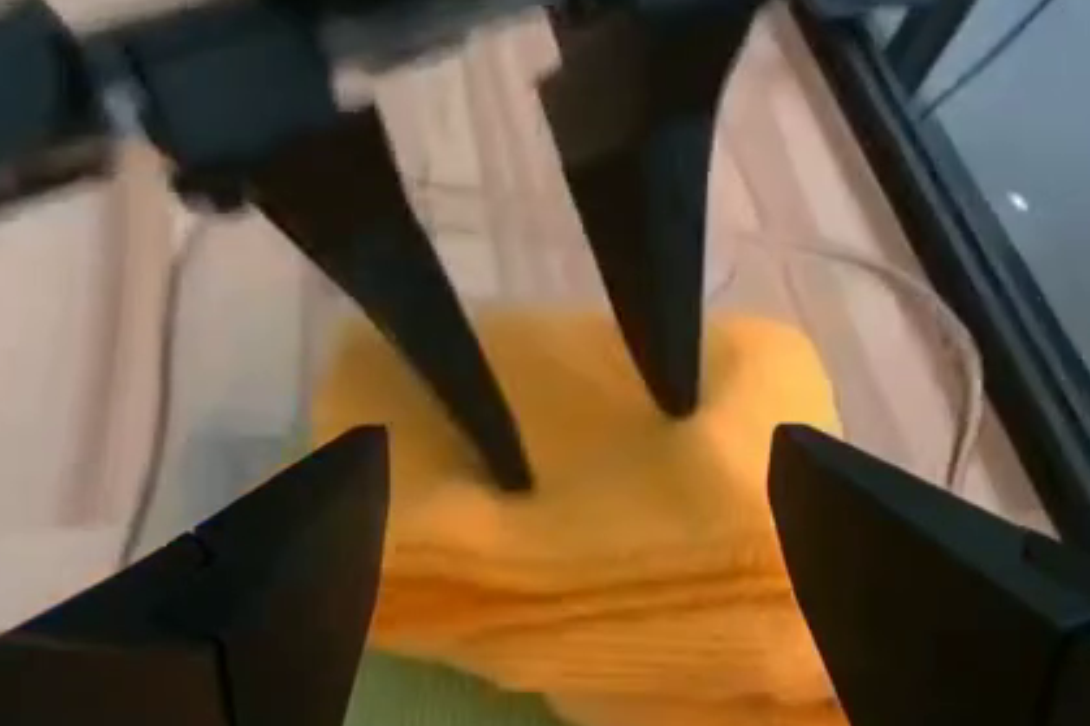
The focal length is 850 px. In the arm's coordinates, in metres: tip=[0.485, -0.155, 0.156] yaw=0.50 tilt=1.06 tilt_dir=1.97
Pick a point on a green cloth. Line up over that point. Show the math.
Green cloth: pixel (435, 722)
Where the gripper would land: (516, 620)
Error right in the image ≈ -0.008 m
Error up in the image ≈ 0.002 m
Image right, in the arm's axes = (cos(yaw), sin(yaw)) = (cos(0.50), sin(0.50)) = (0.878, 0.479)
Image up, in the arm's axes = (-sin(yaw), cos(yaw)) = (-0.479, 0.878)
Move = error right * image right + error up * image up = -0.008 * (0.878, 0.479) + 0.002 * (-0.479, 0.878) = (-0.008, -0.002) m
Goal = tip + move = (0.485, -0.155) + (-0.008, -0.002) = (0.477, -0.157) m
Distance to move = sqrt((-0.008)^2 + (-0.002)^2) = 0.008 m
Lined up before moving (within 0.02 m)? 0.008 < 0.02, so yes
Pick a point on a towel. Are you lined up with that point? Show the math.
Towel: pixel (599, 591)
Where the gripper would land: (516, 620)
Error right in the image ≈ 0.014 m
Error up in the image ≈ 0.005 m
Image right, in the arm's axes = (cos(yaw), sin(yaw)) = (cos(0.50), sin(0.50)) = (0.878, 0.479)
Image up, in the arm's axes = (-sin(yaw), cos(yaw)) = (-0.479, 0.878)
Move = error right * image right + error up * image up = 0.014 * (0.878, 0.479) + 0.005 * (-0.479, 0.878) = (0.010, 0.011) m
Goal = tip + move = (0.485, -0.155) + (0.010, 0.011) = (0.495, -0.144) m
Distance to move = sqrt(0.010^2 + 0.011^2) = 0.015 m
Lined up (within 0.02 m)? 0.015 < 0.02, so yes
